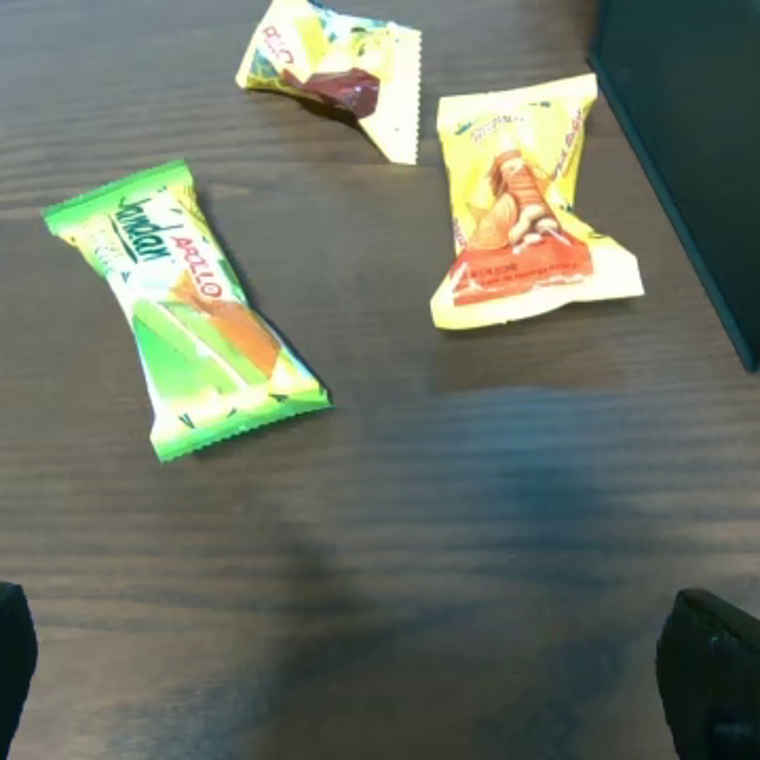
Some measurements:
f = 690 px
the location of the green packet near (191, 309) relative to the orange-yellow packet near (516, 201), in camera left/right, up/down, forward/back: 0.107 m left, 0.036 m down and 0.002 m back
For the orange-yellow packet near (516, 201) versus the yellow packet near (332, 62) in the camera frame, the vertical direction is down.
With the orange-yellow packet near (516, 201) as the reference, the yellow packet near (332, 62) lies to the left in the picture.
